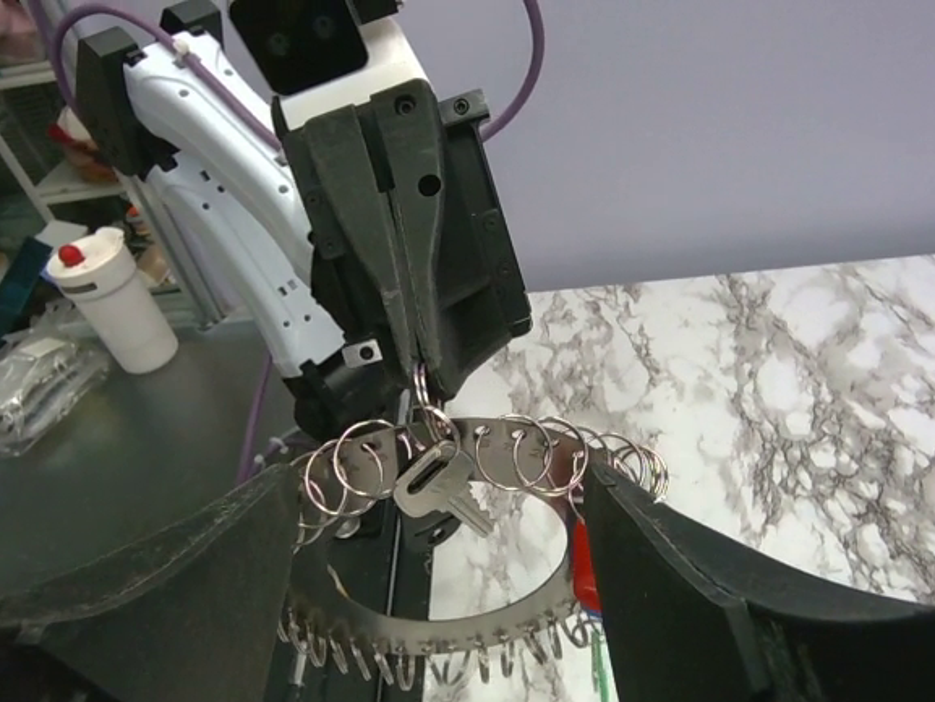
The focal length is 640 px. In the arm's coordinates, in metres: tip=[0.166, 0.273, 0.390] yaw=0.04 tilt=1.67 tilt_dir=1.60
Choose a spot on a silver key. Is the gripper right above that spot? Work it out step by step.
Silver key: pixel (433, 485)
Going straight down, the gripper lands at: (476, 635)
Offset right in the image ≈ -0.006 m
Offset up in the image ≈ 0.018 m
Image right, in the arm's axes = (cos(yaw), sin(yaw)) = (cos(0.04), sin(0.04)) = (0.999, 0.040)
Image up, in the arm's axes = (-sin(yaw), cos(yaw)) = (-0.040, 0.999)
Move = offset right · image right + offset up · image up = -0.006 · (0.999, 0.040) + 0.018 · (-0.040, 0.999) = (-0.007, 0.018) m
Goal = tip + move = (0.166, 0.273) + (-0.007, 0.018) = (0.159, 0.291) m
Length of the move = √((-0.007)² + 0.018²) = 0.019 m
Lined up (within 0.02 m)? 0.019 < 0.02, so yes
